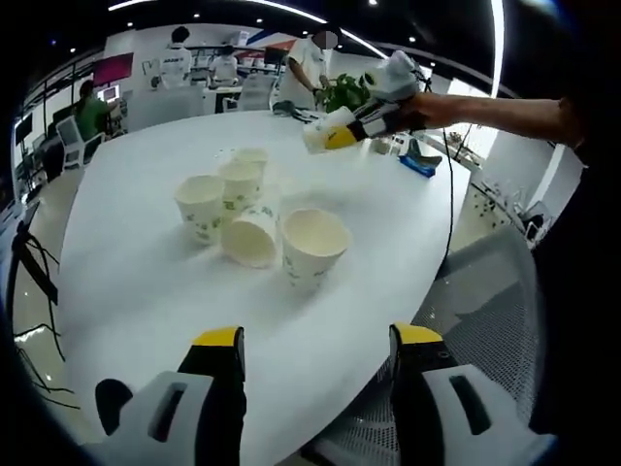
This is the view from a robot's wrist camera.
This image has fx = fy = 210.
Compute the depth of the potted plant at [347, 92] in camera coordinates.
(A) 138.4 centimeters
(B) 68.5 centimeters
B
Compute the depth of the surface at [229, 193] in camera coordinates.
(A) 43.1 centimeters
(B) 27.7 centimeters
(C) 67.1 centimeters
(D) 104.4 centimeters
B
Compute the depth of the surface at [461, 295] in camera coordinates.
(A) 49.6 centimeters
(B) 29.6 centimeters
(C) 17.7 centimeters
B
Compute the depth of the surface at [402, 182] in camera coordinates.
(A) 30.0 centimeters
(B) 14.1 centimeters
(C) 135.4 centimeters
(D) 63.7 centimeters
D
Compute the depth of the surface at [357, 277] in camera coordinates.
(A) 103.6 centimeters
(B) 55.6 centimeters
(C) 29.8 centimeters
C
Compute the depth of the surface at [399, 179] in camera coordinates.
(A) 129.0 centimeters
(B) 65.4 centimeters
B
